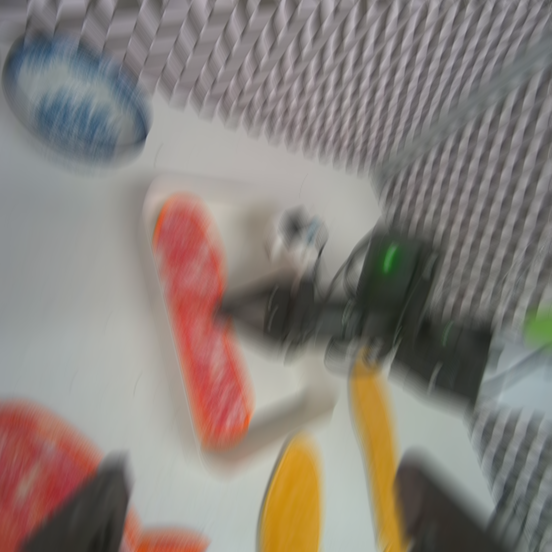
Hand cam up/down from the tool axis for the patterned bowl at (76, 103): up
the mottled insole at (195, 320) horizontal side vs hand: left
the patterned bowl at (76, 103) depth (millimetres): 364
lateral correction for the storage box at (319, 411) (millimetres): right 92
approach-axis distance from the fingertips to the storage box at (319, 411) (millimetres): 224
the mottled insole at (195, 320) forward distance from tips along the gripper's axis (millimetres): 234
